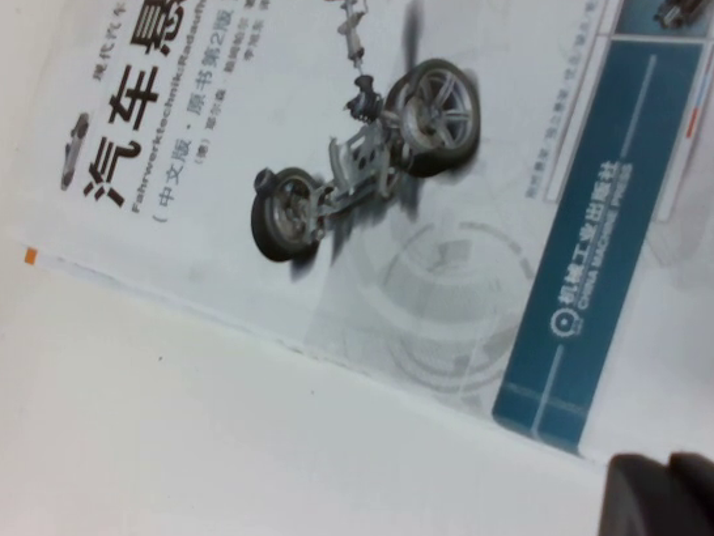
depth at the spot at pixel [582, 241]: 0.180 meters
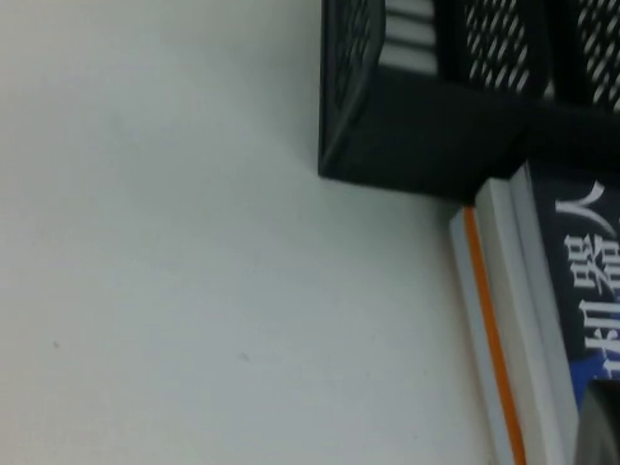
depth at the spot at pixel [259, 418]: 0.360 meters
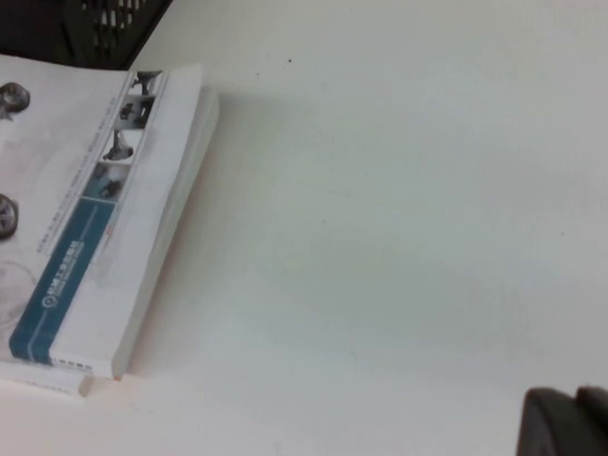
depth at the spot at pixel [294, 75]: 0.511 meters
